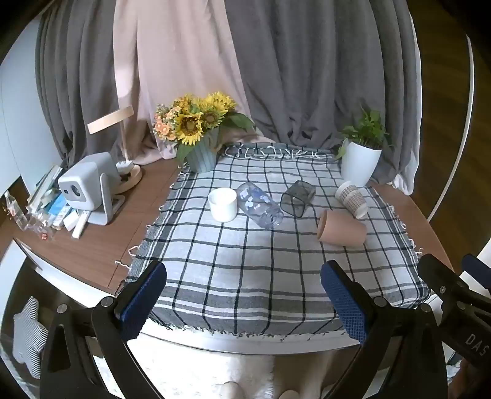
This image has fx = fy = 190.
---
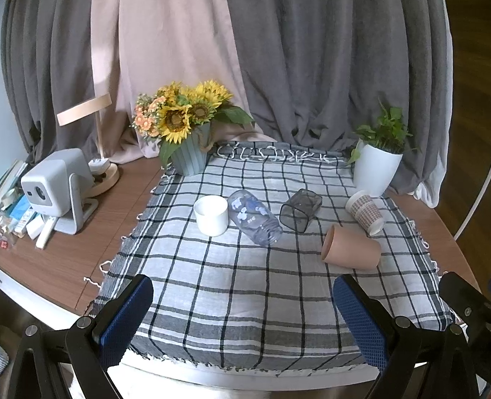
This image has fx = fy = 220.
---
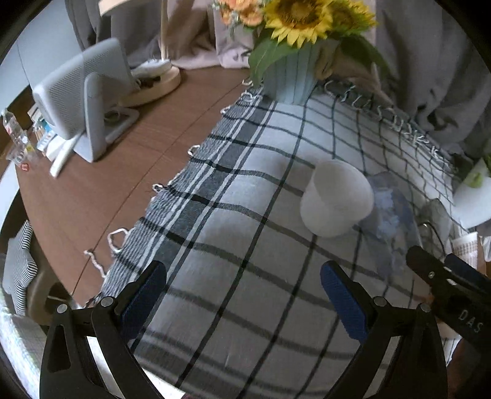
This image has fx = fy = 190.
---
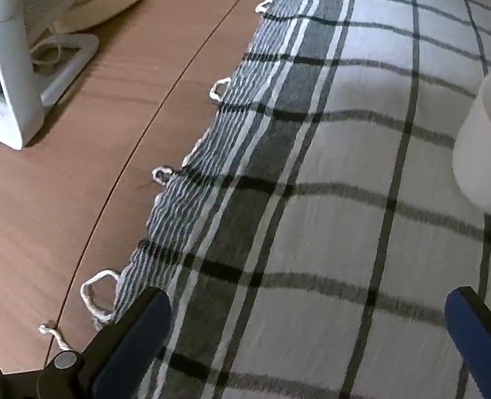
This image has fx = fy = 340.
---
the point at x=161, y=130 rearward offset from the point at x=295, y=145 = 3 centimetres
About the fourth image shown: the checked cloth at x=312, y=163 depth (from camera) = 19 centimetres
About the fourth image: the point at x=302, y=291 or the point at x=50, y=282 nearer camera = the point at x=302, y=291
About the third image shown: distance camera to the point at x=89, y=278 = 17 centimetres
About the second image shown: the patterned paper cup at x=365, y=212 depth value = 45 centimetres
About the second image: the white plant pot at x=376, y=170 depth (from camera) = 53 centimetres
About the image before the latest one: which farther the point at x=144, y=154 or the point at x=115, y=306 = the point at x=144, y=154
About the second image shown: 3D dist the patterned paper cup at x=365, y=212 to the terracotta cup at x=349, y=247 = 14 centimetres
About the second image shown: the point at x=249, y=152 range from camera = 74 centimetres
